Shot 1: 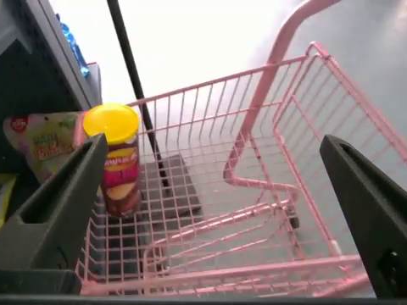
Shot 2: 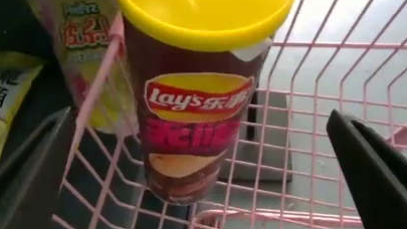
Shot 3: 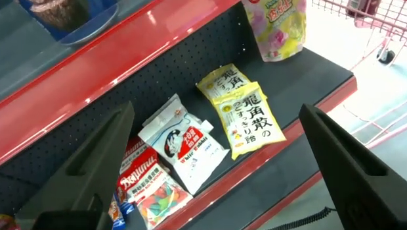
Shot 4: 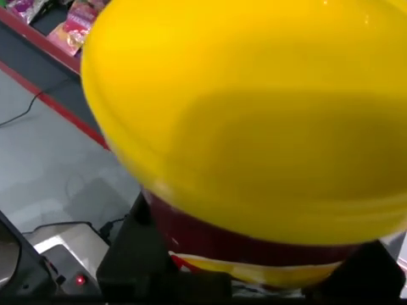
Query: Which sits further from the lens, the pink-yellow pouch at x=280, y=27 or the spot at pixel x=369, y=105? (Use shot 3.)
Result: The spot at pixel x=369, y=105 is further away.
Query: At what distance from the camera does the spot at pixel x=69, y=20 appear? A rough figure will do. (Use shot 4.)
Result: 32 in, roughly.
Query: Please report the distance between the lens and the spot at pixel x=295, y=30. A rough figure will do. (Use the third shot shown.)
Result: I'd say 24 in.
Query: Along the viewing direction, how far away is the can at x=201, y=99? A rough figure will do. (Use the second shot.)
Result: About 6 in from the camera.
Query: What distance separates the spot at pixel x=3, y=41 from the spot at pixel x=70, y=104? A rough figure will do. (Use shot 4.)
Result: approx 19 in
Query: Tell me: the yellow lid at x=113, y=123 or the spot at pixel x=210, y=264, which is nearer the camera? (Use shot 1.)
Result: Looks like the yellow lid at x=113, y=123.
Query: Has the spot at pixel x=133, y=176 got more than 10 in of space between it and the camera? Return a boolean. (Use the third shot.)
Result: True
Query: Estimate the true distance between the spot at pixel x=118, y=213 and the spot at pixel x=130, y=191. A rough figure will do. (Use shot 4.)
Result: I get 4 in.
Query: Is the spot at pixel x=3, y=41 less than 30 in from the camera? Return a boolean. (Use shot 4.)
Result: False
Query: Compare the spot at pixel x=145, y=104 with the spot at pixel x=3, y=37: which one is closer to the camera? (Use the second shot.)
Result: The spot at pixel x=145, y=104.
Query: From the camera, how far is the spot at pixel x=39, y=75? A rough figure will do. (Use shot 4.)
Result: Maybe 48 in.
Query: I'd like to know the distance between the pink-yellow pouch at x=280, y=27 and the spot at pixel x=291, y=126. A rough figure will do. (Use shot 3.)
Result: I get 11 in.
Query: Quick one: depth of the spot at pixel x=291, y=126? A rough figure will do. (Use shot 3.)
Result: It's about 21 in away.
